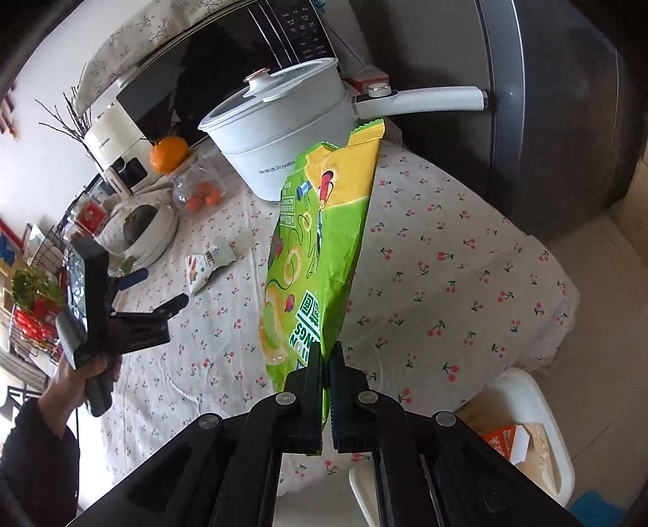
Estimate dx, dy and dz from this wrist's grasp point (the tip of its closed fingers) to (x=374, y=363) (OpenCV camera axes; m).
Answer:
(0.043, 0.034, 0.086)

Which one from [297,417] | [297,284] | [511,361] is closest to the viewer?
[297,417]

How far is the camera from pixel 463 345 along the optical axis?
7.54 inches

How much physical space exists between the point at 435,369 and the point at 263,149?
319 mm

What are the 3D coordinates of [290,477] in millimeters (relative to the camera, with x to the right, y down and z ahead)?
(-33, 181, 182)

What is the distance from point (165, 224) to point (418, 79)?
0.661 m

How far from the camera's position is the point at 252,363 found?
0.858 feet

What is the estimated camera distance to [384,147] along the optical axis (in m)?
0.376

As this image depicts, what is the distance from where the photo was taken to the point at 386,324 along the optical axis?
0.221 meters

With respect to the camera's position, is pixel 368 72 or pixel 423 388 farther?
pixel 368 72

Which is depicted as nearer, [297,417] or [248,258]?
[297,417]

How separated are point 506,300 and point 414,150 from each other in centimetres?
62.8

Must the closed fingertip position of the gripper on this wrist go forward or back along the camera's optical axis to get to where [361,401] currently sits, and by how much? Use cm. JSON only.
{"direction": "back", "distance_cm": 5.2}

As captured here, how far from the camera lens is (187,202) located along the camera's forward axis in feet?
1.493

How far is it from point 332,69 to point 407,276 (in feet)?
0.945

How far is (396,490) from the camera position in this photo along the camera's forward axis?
41mm

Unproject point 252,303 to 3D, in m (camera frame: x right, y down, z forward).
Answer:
(-0.092, 0.023, 0.306)

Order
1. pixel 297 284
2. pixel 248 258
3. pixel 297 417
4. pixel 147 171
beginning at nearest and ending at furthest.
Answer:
pixel 297 417, pixel 297 284, pixel 248 258, pixel 147 171

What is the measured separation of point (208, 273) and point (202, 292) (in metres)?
0.036

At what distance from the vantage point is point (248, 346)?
274mm

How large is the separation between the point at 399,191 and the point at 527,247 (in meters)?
0.182

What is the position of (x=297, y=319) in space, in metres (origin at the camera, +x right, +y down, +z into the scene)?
(-0.016, 0.020, 0.142)

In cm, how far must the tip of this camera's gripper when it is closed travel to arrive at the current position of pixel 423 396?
11.3

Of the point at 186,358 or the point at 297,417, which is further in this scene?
the point at 186,358

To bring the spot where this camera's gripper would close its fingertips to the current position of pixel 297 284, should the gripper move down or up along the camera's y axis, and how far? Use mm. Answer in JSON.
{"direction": "up", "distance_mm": 37}

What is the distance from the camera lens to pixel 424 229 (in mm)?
268

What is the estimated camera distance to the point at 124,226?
1.381 ft
